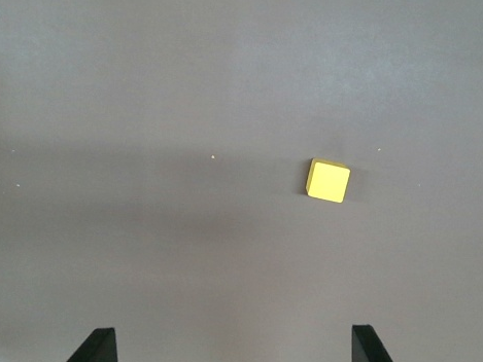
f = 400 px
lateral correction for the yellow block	right
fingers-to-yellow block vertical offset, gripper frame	up 3 cm
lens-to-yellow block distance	55 cm
